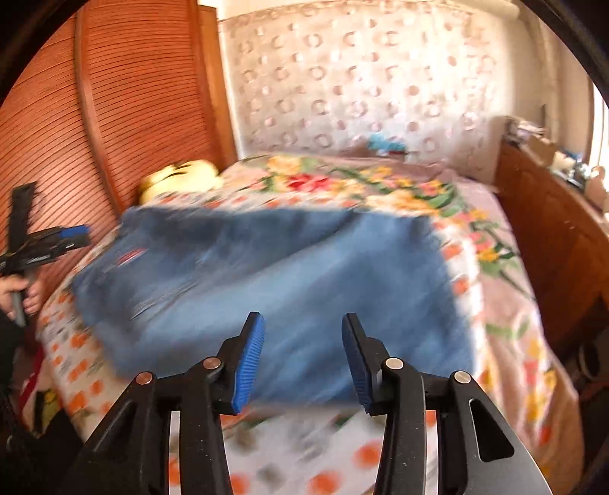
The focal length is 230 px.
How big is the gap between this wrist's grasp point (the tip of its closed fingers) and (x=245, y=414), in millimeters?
83

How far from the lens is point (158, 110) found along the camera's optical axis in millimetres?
808

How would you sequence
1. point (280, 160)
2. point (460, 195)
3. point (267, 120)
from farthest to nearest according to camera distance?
point (267, 120) > point (280, 160) > point (460, 195)

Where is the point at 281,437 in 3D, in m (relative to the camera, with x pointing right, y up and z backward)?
(-0.013, -0.117, -0.123)

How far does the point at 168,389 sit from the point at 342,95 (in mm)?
2072

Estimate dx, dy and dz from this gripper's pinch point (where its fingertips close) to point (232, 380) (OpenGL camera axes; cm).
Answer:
(-2.3, -0.1, 6.4)

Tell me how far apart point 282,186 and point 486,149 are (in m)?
1.78

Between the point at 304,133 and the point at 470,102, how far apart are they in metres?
1.50

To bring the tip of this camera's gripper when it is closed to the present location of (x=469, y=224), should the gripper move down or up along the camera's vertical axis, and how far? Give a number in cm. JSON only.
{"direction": "up", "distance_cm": 17.4}

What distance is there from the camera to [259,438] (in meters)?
0.12

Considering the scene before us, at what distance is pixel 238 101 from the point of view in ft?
5.90

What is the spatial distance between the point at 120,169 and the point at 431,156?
6.968ft

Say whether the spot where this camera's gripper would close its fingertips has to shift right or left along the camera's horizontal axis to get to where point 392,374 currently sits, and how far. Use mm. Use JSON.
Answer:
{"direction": "right", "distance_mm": 27}

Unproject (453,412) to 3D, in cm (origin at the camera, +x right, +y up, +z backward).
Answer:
(4.5, -4.5, -4.8)

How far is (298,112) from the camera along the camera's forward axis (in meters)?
1.75

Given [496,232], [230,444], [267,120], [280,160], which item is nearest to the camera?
[230,444]

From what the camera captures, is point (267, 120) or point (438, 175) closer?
point (438, 175)

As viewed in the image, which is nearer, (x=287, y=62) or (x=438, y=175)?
(x=438, y=175)

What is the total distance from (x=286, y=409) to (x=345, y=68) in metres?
2.08

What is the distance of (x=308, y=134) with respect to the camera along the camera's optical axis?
1.87m

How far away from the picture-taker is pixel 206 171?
0.99 metres

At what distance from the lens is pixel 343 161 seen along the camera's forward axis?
118.4 cm

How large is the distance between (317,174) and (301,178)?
9.1cm

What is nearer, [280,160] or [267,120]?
[280,160]

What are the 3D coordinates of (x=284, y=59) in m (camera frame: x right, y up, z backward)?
(-0.143, 1.699, -1.433)

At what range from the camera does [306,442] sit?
120 mm

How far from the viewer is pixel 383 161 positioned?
1.16 m
